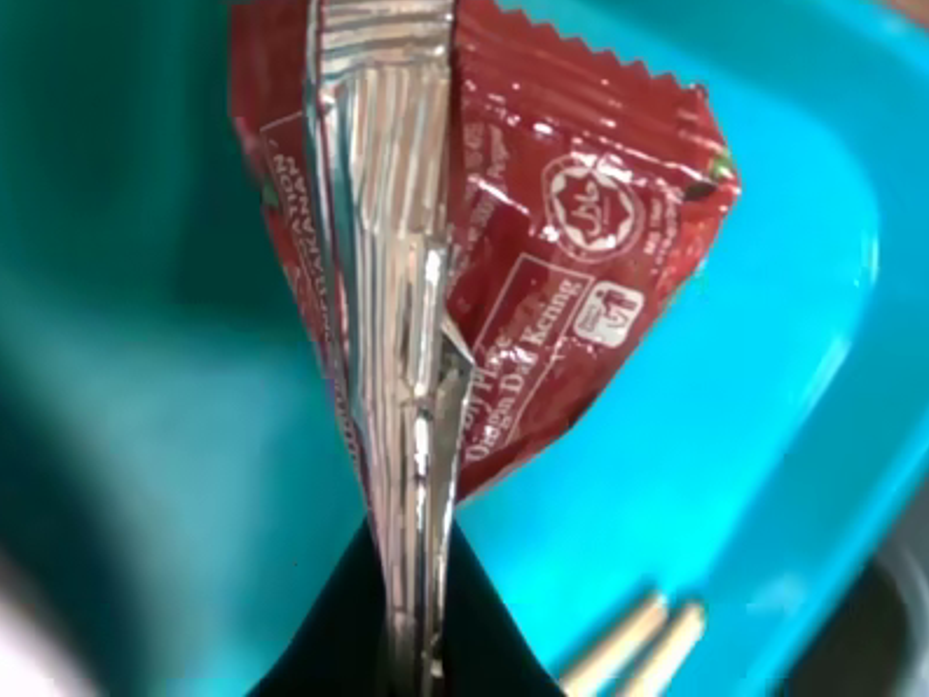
The red foil snack wrapper at (562, 256), left or right of the fingertips, and how much? Report lengths in inches. 0.6 inches right.
